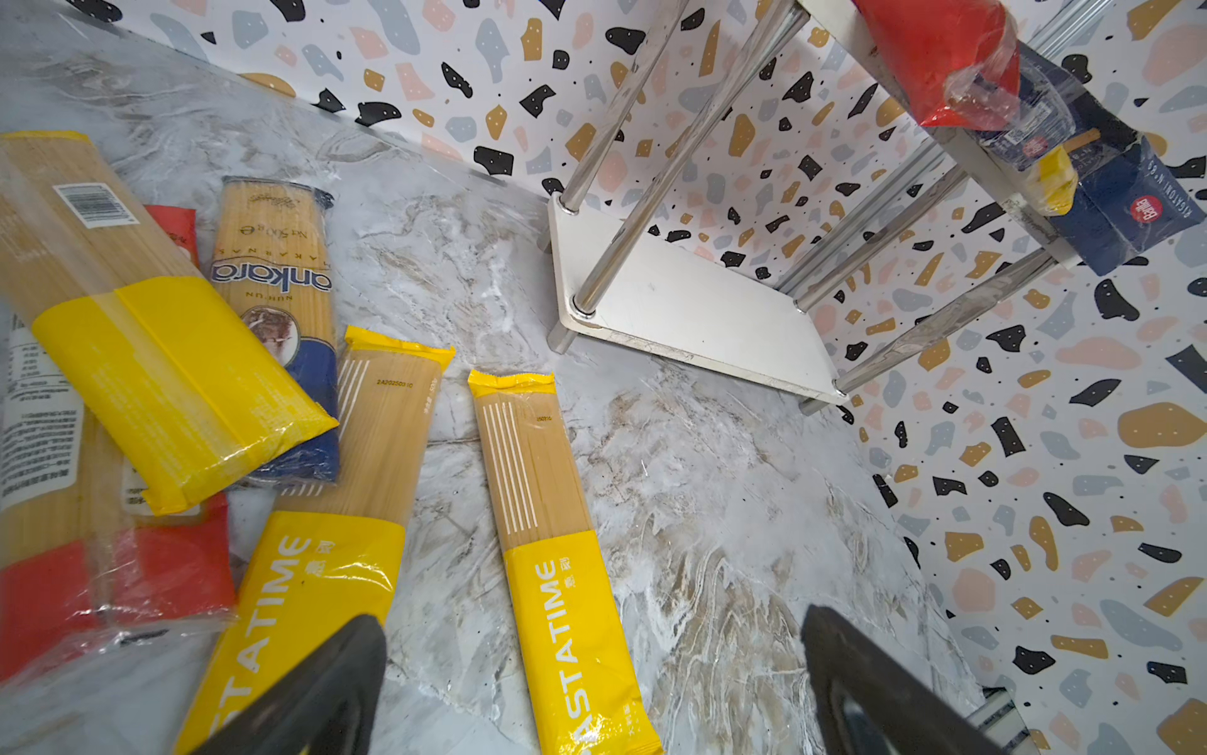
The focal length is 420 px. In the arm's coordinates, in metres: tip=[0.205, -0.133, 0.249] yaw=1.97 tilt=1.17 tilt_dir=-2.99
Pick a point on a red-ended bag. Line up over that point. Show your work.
Red-ended bag: at (949, 43)
Spot straight below the gripper: (396, 705)
Error right in the picture ≈ 0.141 m
Error up in the picture ≈ 0.245 m
Picture right, in the arm's axes = (cos(yaw), sin(yaw)) = (cos(1.97), sin(1.97)) = (-0.389, 0.921)
Picture up, in the arm's axes = (-sin(yaw), cos(yaw)) = (-0.921, -0.389)
Move = error right × picture right + error up × picture up = 0.141 × (-0.389, 0.921) + 0.245 × (-0.921, -0.389) = (-0.280, 0.035) m
Goal = tip + move = (0.205, -0.133) + (-0.280, 0.035) = (-0.075, -0.098) m
Distance to move = √((-0.280)² + 0.035²) = 0.282 m
Already lined up (within 0.02 m)? 0.282 ≥ 0.02, so no
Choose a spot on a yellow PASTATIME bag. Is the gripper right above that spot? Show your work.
Yellow PASTATIME bag: at (584, 690)
Spot straight below the gripper: (396, 705)
Error right in the picture ≈ 0.119 m
Error up in the picture ≈ 0.009 m
Picture right, in the arm's axes = (cos(yaw), sin(yaw)) = (cos(1.97), sin(1.97)) = (-0.389, 0.921)
Picture up, in the arm's axes = (-sin(yaw), cos(yaw)) = (-0.921, -0.389)
Move = error right × picture right + error up × picture up = 0.119 × (-0.389, 0.921) + 0.009 × (-0.921, -0.389) = (-0.055, 0.106) m
Goal = tip + move = (0.205, -0.133) + (-0.055, 0.106) = (0.150, -0.027) m
Distance to move = √((-0.055)² + 0.106²) = 0.119 m
Lined up (within 0.02 m)? 0.119 ≥ 0.02, so no
